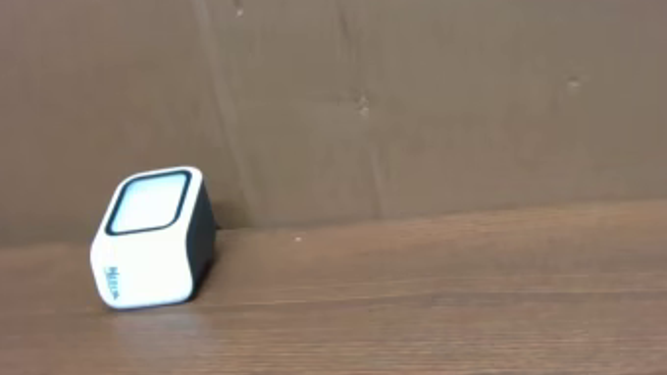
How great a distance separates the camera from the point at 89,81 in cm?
70.1

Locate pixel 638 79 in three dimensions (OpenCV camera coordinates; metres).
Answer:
(0.263, -0.093, 0.546)

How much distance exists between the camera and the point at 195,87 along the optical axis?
0.667 meters

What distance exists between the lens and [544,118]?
0.580 meters

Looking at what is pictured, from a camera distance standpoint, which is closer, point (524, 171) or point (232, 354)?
point (232, 354)

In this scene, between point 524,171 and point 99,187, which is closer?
point 524,171

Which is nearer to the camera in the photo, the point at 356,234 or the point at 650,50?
the point at 650,50

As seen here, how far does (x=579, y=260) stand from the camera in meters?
0.497

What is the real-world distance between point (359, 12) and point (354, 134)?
0.377 ft

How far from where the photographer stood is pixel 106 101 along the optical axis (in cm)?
70.5

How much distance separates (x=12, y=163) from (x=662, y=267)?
0.708 meters

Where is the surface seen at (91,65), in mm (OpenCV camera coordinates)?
(-254, -126, 694)

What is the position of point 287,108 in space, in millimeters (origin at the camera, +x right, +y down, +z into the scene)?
(-45, -76, 646)

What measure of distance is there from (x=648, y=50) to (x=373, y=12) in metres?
0.239

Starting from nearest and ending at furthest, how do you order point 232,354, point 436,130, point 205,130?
point 232,354
point 436,130
point 205,130

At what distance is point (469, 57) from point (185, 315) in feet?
1.108

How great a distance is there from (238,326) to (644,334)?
0.982 ft

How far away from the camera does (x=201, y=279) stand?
1.986 ft

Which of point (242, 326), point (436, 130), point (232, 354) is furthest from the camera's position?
point (436, 130)

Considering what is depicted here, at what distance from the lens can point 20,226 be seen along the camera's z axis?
814 mm

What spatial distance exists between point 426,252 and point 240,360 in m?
0.197

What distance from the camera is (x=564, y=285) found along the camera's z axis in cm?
46.7

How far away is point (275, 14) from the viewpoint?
61.5cm
